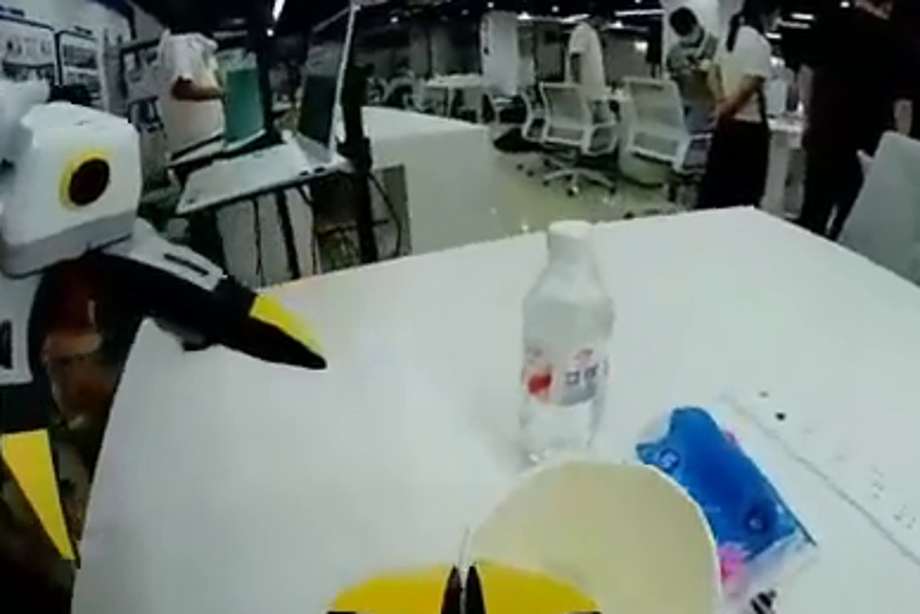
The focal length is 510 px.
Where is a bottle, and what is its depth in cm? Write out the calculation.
Pixel: (567, 307)
Endpoints: (525, 340), (608, 343)
Apparent size = √((608 − 525)² + (343 − 340)²) = 83 px
Physical size ≈ 5.4 cm
Distance = focal length × physical size ÷ apparent size = 510 × 5.4 ÷ 83 = 33.2 cm
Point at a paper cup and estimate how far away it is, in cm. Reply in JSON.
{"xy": [610, 527], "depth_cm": 13.7}
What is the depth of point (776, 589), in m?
0.26
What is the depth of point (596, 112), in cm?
358.2
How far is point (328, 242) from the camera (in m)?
2.10
